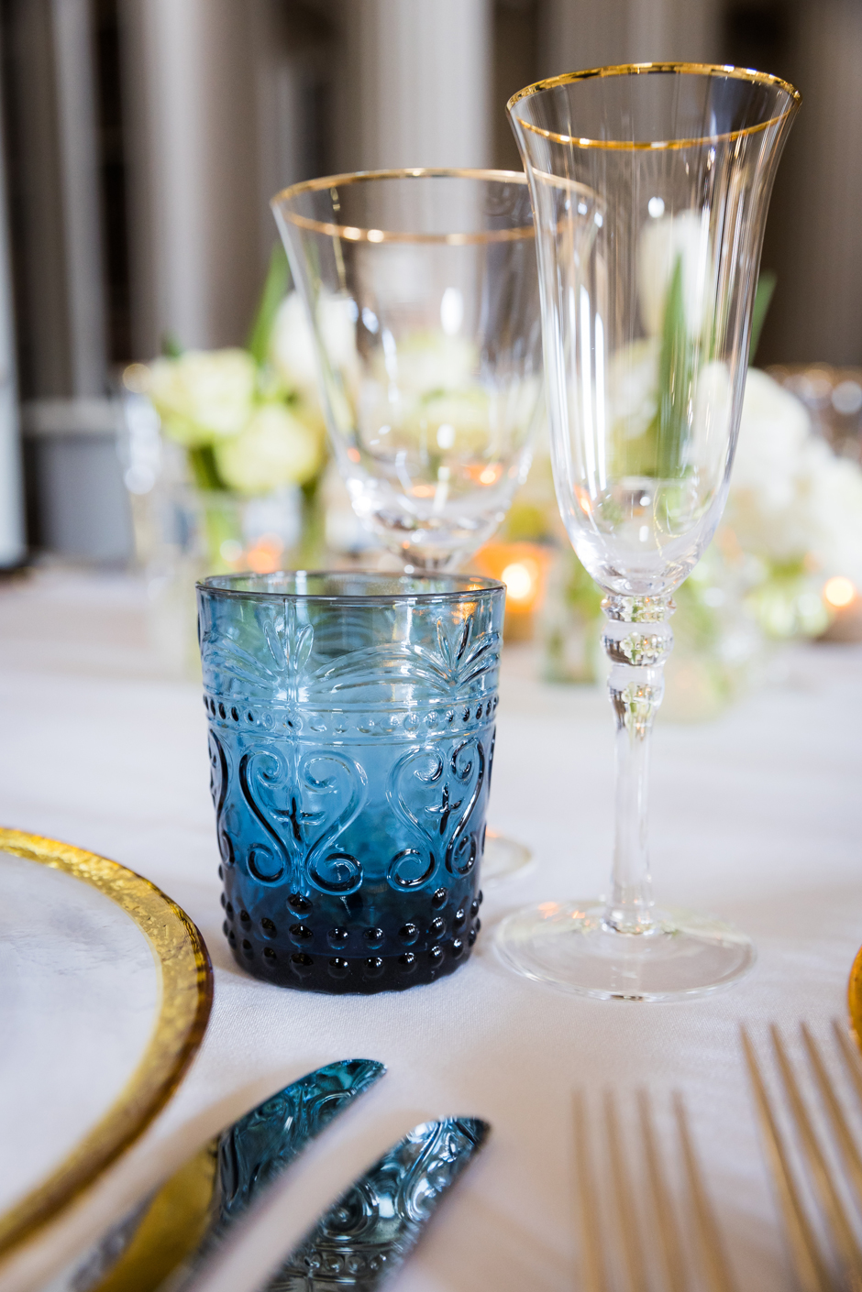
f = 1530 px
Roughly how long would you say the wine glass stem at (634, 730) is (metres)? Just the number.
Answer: 0.09
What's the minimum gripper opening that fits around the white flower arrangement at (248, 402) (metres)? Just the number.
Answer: 0.12
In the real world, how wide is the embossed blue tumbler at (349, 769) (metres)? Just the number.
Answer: 0.07
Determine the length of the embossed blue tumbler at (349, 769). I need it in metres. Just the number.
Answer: 0.10
